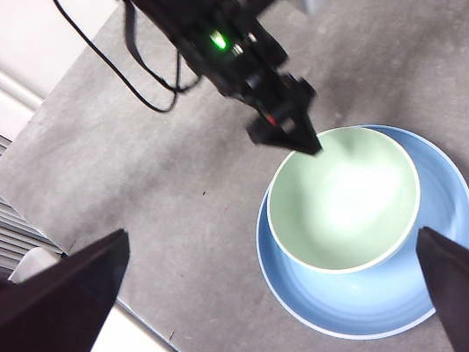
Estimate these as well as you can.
Q: What is the projected distance from the fingertips to the bowl at <346, 200> along the approach direction in meters?
A: 0.245m
Q: The gripper needs to line up with the plate at <405, 286>; what side-to-side move does that take in meters?
A: right 0.111m
Q: Teleop check: in the wrist view, should I jog up or down to line up with the plate at <405, 286>, and how far in meters?
A: down 0.160m
Q: Tell me if the bowl at <346, 200> is further right than the fingers.
A: yes
